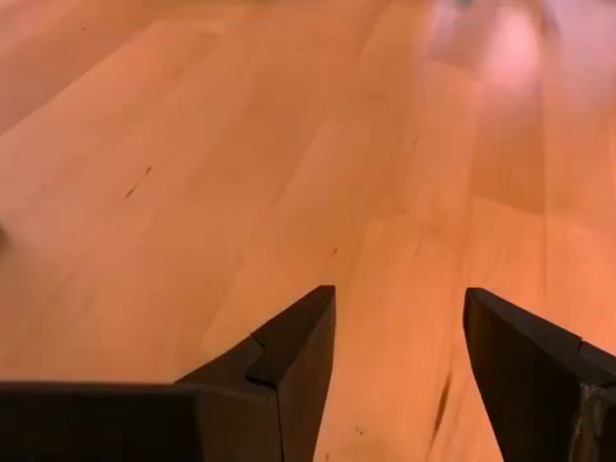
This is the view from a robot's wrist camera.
depth at the surface at 402,266: 7.9 inches
distance camera to the surface at 248,238: 8.0 inches
camera range to the surface at 615,349: 7.2 inches
lens-to-surface at 543,140 distance: 10.8 inches
estimated 3D distance, the surface at 465,69 to the surface at 402,266: 8.0 inches
the surface at 336,209 camera distance: 8.6 inches
